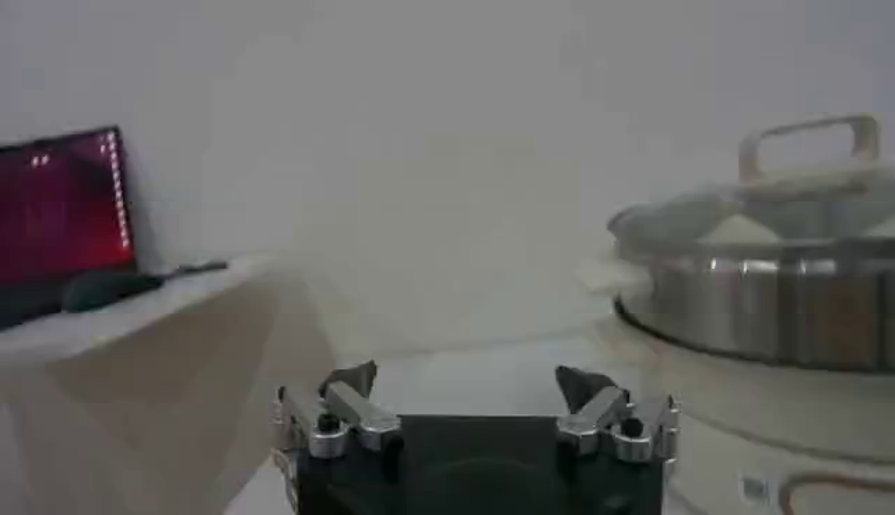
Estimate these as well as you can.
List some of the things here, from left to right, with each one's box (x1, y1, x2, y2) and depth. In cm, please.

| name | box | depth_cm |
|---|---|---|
| black laptop | [0, 127, 136, 329] | 78.1 |
| black computer mouse | [62, 270, 165, 313] | 55.0 |
| white electric cooking pot | [579, 115, 895, 515] | 25.0 |

